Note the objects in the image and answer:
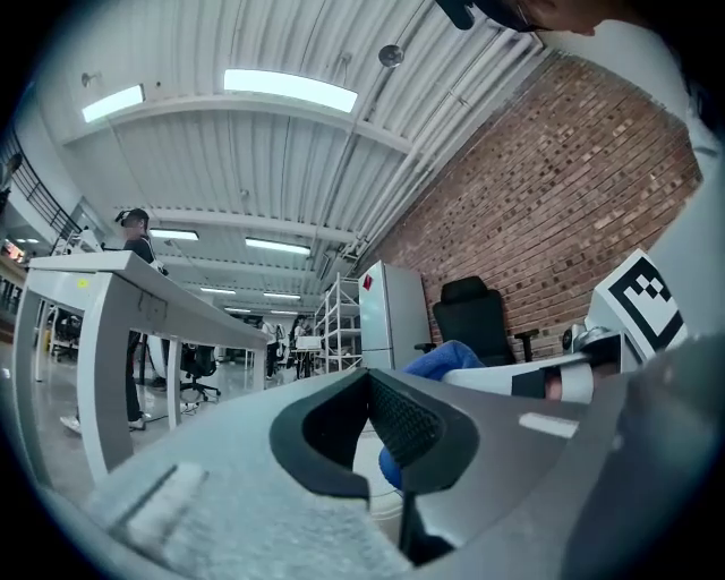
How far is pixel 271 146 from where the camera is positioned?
156.5cm

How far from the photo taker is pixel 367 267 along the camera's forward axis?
3335mm

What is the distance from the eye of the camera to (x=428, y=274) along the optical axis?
1805 millimetres

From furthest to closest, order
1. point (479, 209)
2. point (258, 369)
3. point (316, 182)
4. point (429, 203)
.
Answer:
1. point (316, 182)
2. point (429, 203)
3. point (479, 209)
4. point (258, 369)

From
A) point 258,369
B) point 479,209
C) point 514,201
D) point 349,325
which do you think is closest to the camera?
point 258,369

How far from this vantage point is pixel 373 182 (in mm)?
2248

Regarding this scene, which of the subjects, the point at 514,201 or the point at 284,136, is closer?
the point at 514,201

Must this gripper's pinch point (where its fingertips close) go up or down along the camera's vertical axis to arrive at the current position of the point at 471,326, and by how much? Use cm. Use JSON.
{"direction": "down", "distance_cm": 23.4}

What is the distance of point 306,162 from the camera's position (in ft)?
6.070

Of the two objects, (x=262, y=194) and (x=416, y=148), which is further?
(x=262, y=194)

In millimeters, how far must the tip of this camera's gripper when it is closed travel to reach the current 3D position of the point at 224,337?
464

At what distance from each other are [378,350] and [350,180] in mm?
2217

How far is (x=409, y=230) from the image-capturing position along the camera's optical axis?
219.9 cm

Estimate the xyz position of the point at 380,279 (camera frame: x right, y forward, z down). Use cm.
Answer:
(14.0, 160.7, -5.4)

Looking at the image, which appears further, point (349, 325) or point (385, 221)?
point (349, 325)

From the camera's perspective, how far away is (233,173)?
1.764m

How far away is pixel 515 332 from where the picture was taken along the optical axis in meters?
0.934

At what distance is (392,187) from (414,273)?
3.552 feet

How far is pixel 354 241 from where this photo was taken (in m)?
2.928

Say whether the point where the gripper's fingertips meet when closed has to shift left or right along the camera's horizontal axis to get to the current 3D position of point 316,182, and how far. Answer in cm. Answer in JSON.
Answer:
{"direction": "left", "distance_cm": 69.4}

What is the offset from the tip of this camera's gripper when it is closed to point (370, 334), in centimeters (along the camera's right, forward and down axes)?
(4.7, 150.1, 42.8)

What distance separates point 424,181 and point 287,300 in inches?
176.60

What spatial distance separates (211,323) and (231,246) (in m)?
4.041

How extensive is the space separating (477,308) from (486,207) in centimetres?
85.8

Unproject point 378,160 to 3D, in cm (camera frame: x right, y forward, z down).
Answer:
(17.5, 192.2, -160.7)

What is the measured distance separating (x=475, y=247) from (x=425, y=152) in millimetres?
1245

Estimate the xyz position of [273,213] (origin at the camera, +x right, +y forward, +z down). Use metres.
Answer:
(-1.556, 2.591, -1.215)
